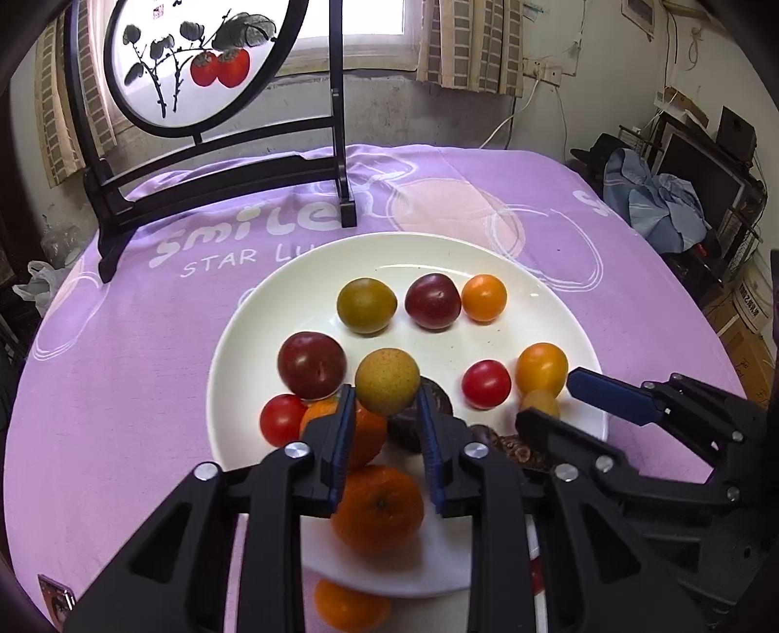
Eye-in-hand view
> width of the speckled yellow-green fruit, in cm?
Somewhere near 2.4cm.
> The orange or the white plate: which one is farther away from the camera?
the white plate
